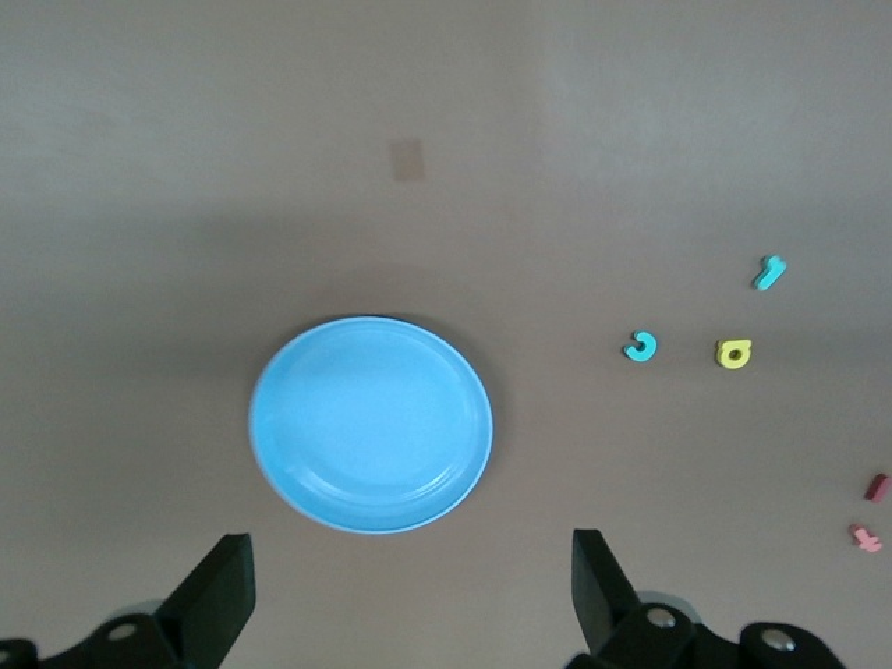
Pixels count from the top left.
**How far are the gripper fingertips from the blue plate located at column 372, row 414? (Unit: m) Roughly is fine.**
0.30 m

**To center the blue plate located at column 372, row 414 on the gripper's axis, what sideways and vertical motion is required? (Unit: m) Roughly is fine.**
0.06 m to the left; 0.03 m down

